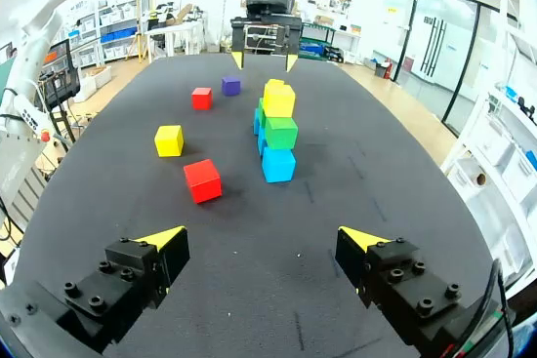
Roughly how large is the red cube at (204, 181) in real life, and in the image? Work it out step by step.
Actual span ~ 4.1 cm
Edge pixels: (198, 162), (210, 200)
Apparent span = sqrt((210 - 198)**2 + (200 - 162)**2) = 40 px
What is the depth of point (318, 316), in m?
0.129
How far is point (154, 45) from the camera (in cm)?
223.0
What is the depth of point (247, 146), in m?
0.283
